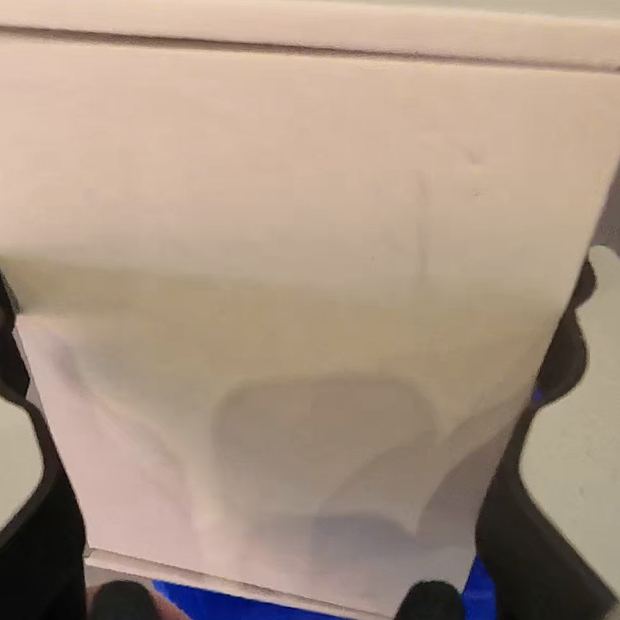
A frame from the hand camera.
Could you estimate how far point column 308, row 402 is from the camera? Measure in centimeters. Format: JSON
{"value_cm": 12.0}
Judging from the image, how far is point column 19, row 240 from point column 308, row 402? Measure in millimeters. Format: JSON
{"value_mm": 63}
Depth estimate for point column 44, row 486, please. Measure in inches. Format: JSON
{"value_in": 2.7}
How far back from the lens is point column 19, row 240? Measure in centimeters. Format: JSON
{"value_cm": 10.5}
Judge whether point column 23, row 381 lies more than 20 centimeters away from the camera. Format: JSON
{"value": false}
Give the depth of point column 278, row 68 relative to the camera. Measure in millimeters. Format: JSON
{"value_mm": 82}
